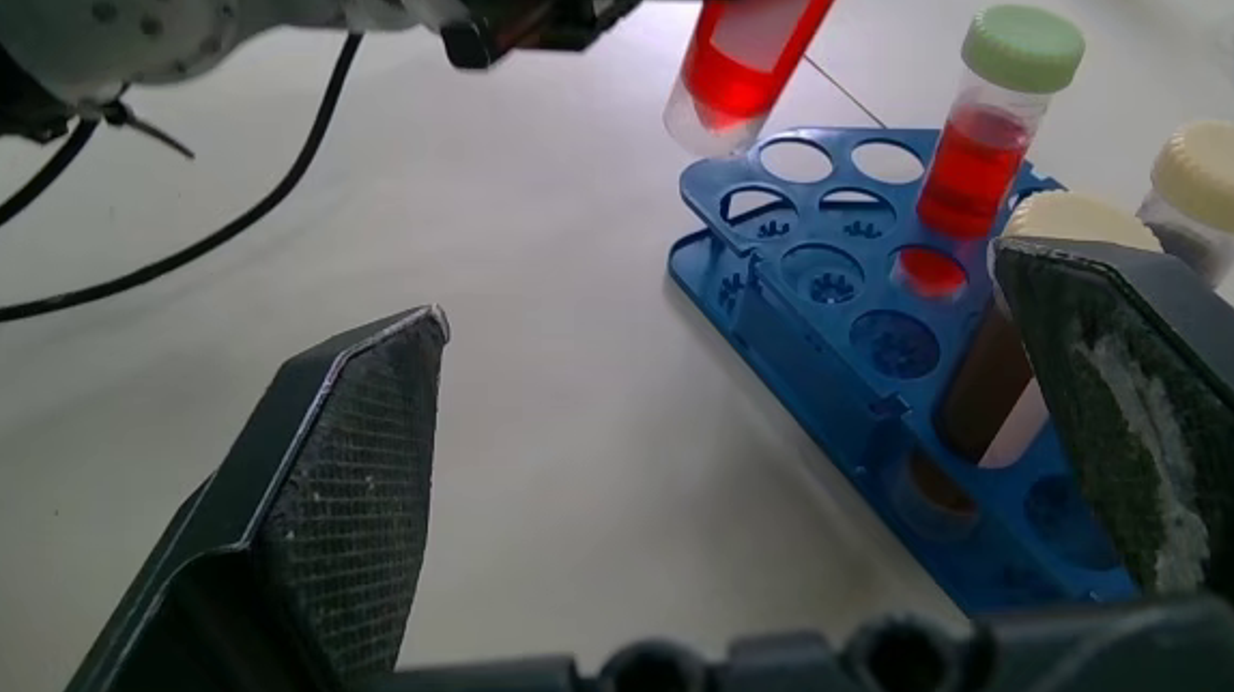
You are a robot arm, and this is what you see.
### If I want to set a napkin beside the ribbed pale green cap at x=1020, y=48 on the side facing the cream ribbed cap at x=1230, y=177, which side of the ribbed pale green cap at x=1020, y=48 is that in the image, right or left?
Right

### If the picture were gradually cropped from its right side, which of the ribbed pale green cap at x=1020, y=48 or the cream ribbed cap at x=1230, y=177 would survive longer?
The ribbed pale green cap

